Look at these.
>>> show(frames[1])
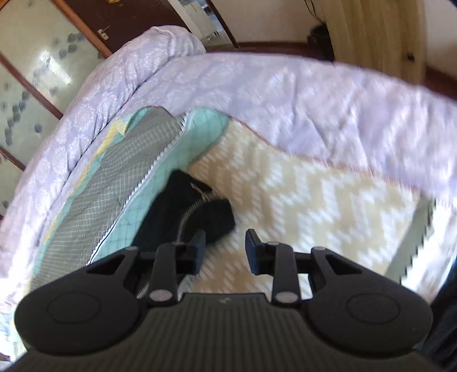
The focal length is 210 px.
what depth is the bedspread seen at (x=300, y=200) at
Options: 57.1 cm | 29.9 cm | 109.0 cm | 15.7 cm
15.7 cm

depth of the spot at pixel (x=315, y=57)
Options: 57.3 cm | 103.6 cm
103.6 cm

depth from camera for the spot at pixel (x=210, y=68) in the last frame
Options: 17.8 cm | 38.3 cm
38.3 cm

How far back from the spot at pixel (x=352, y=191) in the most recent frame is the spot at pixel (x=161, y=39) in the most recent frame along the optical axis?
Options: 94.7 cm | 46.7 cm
46.7 cm

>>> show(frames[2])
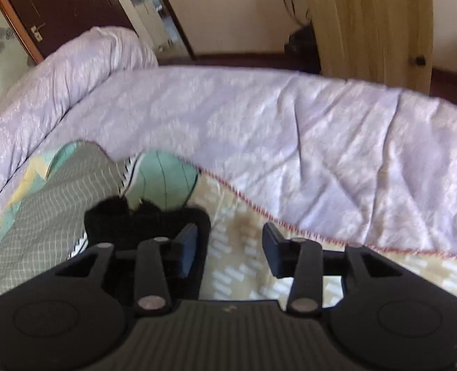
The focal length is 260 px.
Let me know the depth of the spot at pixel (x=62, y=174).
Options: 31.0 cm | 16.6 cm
31.0 cm

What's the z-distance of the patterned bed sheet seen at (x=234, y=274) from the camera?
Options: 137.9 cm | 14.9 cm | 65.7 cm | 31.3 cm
14.9 cm

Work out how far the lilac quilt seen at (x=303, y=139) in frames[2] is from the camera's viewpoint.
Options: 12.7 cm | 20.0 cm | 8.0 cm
20.0 cm

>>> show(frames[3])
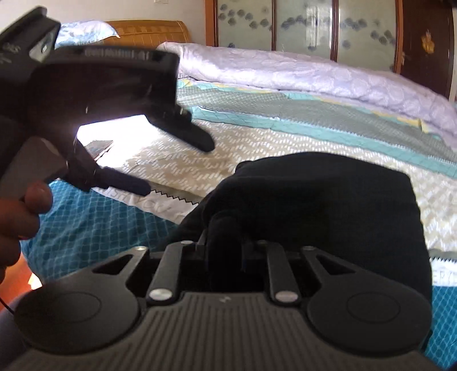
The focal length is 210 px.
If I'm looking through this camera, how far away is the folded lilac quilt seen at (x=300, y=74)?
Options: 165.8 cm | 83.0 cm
83.0 cm

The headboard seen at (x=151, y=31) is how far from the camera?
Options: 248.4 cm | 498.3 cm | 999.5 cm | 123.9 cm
123.9 cm

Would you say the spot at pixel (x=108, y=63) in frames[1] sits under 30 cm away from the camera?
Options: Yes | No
No

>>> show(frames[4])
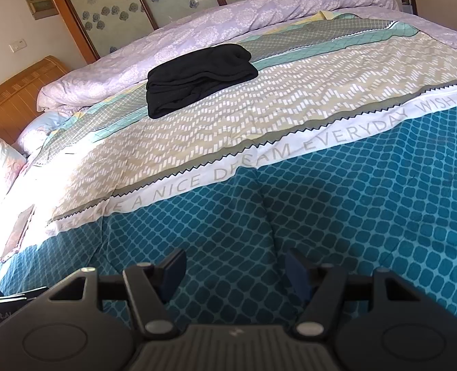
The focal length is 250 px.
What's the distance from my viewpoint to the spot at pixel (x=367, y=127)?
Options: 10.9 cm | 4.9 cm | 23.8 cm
23.8 cm

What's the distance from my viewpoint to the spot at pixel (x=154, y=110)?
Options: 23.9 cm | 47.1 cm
47.1 cm

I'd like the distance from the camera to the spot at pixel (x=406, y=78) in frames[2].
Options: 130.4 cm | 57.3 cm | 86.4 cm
57.3 cm

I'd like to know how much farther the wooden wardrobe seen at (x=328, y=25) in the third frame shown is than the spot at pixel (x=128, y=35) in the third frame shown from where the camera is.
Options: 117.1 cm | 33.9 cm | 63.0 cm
33.9 cm

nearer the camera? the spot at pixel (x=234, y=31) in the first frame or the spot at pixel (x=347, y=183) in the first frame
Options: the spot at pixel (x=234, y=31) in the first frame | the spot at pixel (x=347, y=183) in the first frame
the spot at pixel (x=347, y=183) in the first frame

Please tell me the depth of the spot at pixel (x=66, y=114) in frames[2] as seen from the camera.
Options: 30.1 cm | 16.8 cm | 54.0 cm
54.0 cm

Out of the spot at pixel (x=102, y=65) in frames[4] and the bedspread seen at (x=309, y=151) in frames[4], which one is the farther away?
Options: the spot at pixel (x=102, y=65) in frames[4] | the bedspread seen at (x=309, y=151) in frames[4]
the spot at pixel (x=102, y=65) in frames[4]

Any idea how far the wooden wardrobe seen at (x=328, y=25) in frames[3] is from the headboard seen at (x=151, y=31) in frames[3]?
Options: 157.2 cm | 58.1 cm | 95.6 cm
157.2 cm

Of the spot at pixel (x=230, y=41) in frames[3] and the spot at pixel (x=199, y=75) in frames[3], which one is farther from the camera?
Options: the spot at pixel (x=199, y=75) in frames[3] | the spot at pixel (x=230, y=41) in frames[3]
the spot at pixel (x=230, y=41) in frames[3]

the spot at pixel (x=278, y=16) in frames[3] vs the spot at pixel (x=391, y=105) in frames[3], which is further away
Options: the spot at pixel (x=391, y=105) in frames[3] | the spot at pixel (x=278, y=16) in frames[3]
the spot at pixel (x=278, y=16) in frames[3]

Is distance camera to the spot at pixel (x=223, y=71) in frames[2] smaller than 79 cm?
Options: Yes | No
Yes

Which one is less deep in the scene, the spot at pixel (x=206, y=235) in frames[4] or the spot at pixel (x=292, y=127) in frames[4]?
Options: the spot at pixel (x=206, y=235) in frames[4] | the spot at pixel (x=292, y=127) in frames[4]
the spot at pixel (x=206, y=235) in frames[4]

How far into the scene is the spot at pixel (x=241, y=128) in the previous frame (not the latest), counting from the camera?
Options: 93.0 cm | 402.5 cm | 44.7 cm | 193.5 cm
44.7 cm

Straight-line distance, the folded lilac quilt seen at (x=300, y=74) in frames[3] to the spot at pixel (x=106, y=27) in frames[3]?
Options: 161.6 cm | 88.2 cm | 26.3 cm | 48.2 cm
88.2 cm

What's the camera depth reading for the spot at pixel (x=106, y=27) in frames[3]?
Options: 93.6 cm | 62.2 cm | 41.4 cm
62.2 cm

